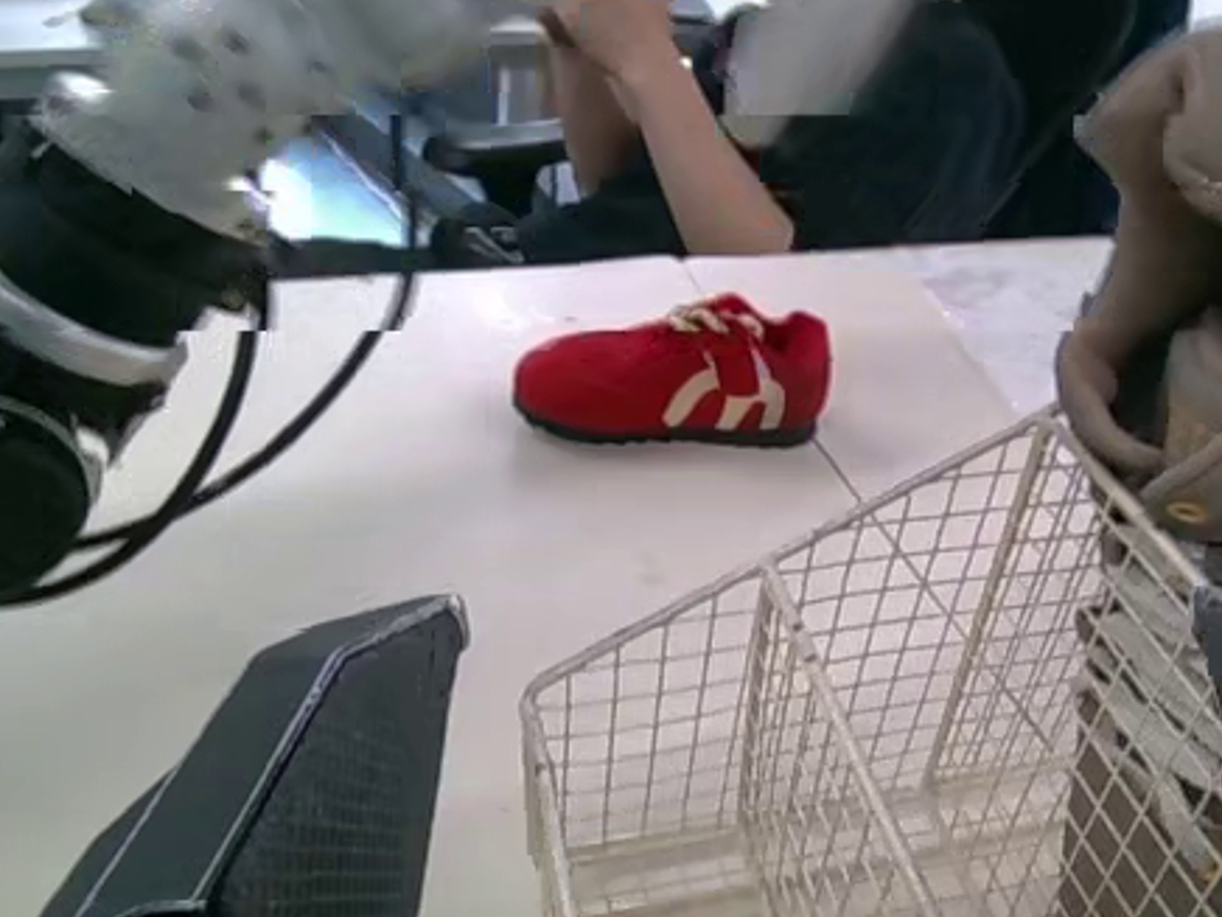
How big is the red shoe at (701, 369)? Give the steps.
True size ≈ 15.9 cm
Opposite edges: (520, 364), (828, 373)
Size in pixels = √((828 - 520)² + (373 - 364)²) = 308 px
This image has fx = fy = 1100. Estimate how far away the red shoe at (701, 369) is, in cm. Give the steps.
Depth = focal length · true size / size in pixels = 1100 · 15.9 / 308 = 56.8 cm
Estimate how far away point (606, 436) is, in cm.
55.9
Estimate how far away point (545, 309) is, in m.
0.665
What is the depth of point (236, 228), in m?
0.298
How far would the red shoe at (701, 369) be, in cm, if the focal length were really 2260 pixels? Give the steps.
Depth = focal length · true size / size in pixels = 2260 · 15.9 / 308 = 116.7 cm
